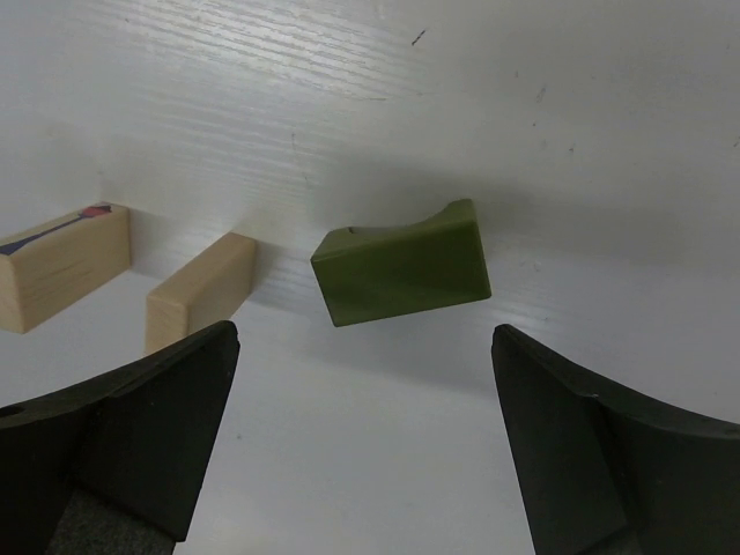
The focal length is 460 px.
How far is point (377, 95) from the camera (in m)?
0.164
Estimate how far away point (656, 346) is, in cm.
19.1
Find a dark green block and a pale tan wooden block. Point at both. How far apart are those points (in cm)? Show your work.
Dark green block: at (376, 274), depth ~ 16.1 cm
Pale tan wooden block: at (204, 294), depth ~ 15.3 cm
Offset across the image ~ 5.9 cm
Depth offset = 16.1 - 15.3 = 0.8 cm
Total distance = sqrt(offset across the image**2 + depth offset**2) = sqrt(5.9**2 + 0.8**2) = 6.0 cm
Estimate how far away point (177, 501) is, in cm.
10.7
